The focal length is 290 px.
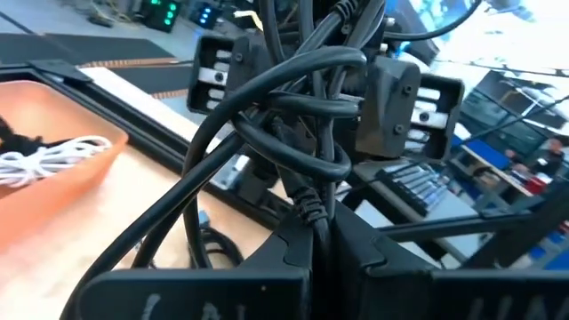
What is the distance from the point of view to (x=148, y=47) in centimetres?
315.1

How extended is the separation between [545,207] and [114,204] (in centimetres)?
53.4

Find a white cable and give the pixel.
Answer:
[53,156]

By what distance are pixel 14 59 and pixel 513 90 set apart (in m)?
5.29

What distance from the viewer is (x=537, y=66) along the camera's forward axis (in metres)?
3.73

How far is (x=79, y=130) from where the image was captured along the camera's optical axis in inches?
12.94

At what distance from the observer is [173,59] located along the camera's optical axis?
10.729ft

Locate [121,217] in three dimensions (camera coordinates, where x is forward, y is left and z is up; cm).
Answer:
(31.4, 18.2, -6.0)

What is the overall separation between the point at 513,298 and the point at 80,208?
358 mm

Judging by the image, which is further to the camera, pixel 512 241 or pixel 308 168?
pixel 512 241

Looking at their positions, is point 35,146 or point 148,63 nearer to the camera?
point 35,146

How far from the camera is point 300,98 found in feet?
0.29

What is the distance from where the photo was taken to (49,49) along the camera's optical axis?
6.802 ft

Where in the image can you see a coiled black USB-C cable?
(293,116)

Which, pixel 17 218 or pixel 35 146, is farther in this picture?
pixel 35 146

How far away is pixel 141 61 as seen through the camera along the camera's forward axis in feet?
9.07

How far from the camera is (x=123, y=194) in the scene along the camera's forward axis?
1.120 ft

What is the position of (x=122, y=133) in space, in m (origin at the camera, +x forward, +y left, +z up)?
(0.325, 0.187, 0.033)

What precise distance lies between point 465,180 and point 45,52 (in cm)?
462.1
